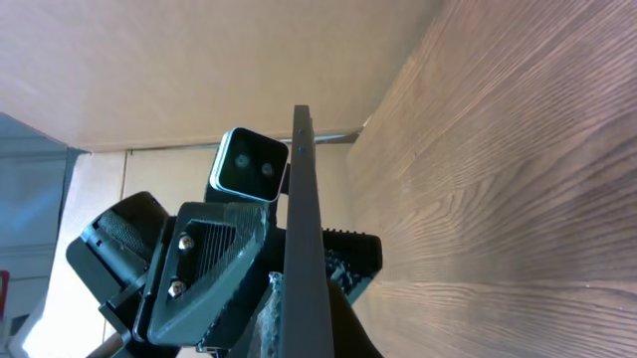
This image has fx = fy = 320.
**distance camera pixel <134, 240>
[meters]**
0.223

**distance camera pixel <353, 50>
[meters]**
0.539

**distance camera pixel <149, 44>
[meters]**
0.488

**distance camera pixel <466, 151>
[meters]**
0.420

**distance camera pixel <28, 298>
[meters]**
2.063

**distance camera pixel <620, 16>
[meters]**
0.236

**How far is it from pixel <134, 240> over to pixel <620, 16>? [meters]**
0.385

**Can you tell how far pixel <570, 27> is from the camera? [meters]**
0.271

